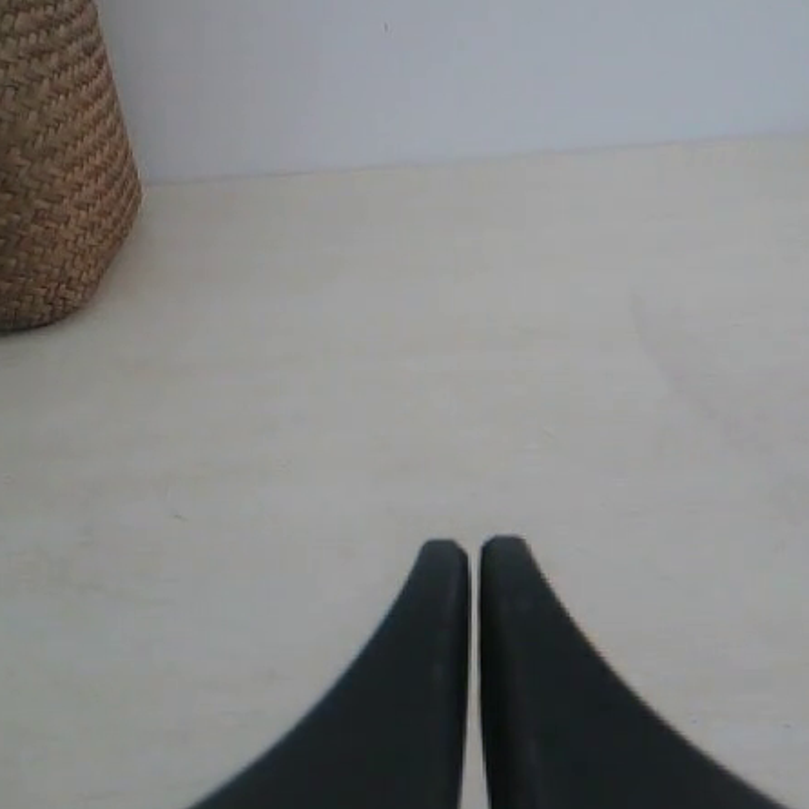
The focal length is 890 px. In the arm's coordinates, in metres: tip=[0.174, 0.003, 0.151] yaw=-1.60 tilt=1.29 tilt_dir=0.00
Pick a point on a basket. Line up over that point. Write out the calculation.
Basket: at (20, 182)
Spot straight below the gripper: below the image
Offset right in the image ≈ -0.237 m
Offset up in the image ≈ 0.345 m
Image right, in the arm's axes = (cos(yaw), sin(yaw)) = (cos(-1.60), sin(-1.60)) = (-0.029, -1.000)
Image up, in the arm's axes = (-sin(yaw), cos(yaw)) = (1.000, -0.029)
Move = offset right * image right + offset up * image up = -0.237 * (-0.029, -1.000) + 0.345 * (1.000, -0.029) = (0.352, 0.227) m
Target = tip + move = (0.174, 0.003) + (0.352, 0.227) = (0.526, 0.230) m
Distance to move = sqrt(0.352^2 + 0.227^2) = 0.419 m
Lined up already (within 0.02 m)? 0.419 >= 0.02, so no
